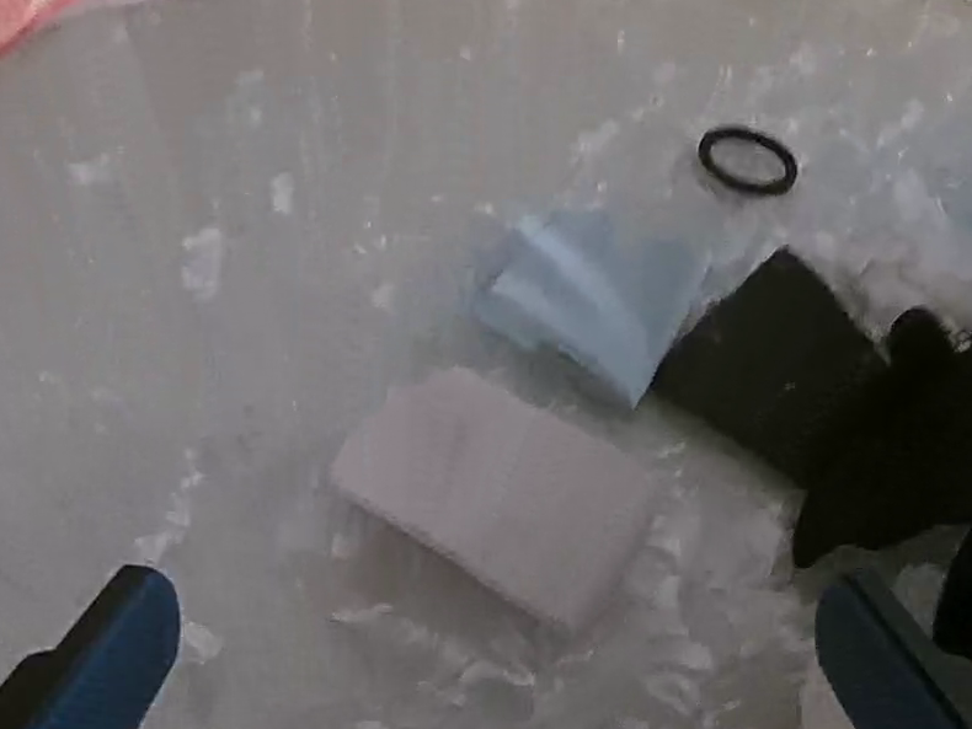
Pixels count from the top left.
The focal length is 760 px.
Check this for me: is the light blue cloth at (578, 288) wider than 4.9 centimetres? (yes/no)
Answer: yes
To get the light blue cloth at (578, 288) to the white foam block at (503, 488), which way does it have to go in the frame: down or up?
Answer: down
